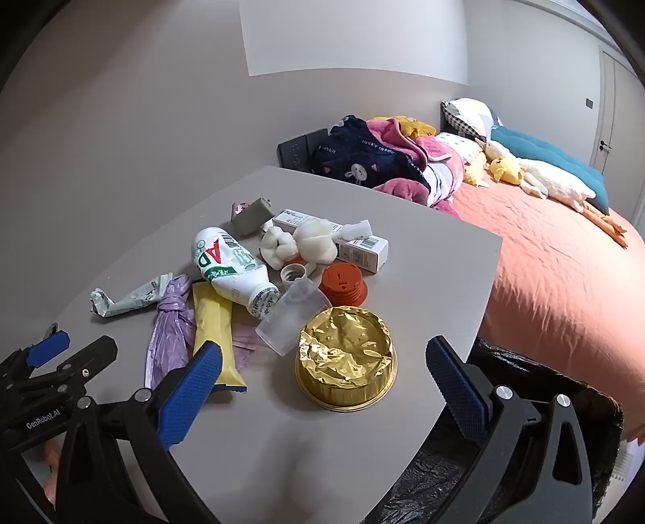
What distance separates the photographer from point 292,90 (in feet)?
1.530

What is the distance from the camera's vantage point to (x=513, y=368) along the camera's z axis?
0.240 meters

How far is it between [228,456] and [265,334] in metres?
0.108

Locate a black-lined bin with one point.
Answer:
[536,407]

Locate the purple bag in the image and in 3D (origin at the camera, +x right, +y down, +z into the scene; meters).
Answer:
(169,335), at (-0.150, 0.062, 0.202)

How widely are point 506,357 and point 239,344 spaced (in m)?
0.326

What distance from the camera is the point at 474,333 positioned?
19.2 cm

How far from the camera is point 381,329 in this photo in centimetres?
17.1

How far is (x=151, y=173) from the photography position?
1.085 feet

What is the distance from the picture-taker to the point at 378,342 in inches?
6.58

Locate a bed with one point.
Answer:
[556, 274]

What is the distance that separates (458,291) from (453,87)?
6.575 ft

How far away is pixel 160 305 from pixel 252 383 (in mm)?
130

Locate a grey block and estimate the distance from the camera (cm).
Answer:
[252, 218], 30.4 cm

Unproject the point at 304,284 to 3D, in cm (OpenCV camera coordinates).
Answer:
(-1.6, 1.1, 20.6)

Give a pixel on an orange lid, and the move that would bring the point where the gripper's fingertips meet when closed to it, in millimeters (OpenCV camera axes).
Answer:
[343, 284], offset (15, -25, 78)

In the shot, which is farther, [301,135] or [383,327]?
[301,135]

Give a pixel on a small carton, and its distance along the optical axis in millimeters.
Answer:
[355, 242], 252 millimeters

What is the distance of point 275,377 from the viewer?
186mm

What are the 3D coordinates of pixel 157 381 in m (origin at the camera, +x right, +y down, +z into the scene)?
(-0.155, 0.102, 0.175)

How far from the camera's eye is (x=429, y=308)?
0.217 metres

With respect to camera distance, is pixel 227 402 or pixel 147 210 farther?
pixel 147 210

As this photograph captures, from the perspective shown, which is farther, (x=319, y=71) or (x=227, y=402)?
(x=319, y=71)
